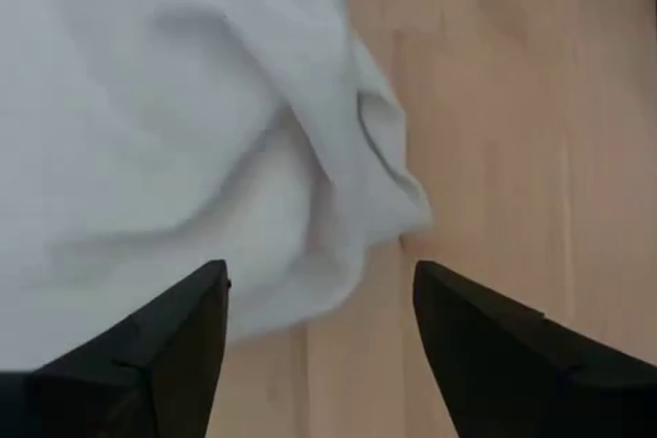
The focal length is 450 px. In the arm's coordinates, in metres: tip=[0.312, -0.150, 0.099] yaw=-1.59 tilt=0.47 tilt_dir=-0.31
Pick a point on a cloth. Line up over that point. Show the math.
Cloth: at (124, 120)
Where the gripper would land: (285, 270)
Error right in the picture ≈ -0.071 m
Error up in the picture ≈ 0.067 m
Picture right, in the arm's axes = (cos(yaw), sin(yaw)) = (cos(-1.59), sin(-1.59)) = (-0.019, -1.000)
Picture up, in the arm's axes = (-sin(yaw), cos(yaw)) = (1.000, -0.019)
Move = error right × picture right + error up × picture up = -0.071 × (-0.019, -1.000) + 0.067 × (1.000, -0.019) = (0.068, 0.070) m
Target = tip + move = (0.312, -0.150) + (0.068, 0.070) = (0.380, -0.080) m
Distance to move = √(0.068² + 0.070²) = 0.098 m
Lined up already (within 0.02 m)? 0.098 ≥ 0.02, so no
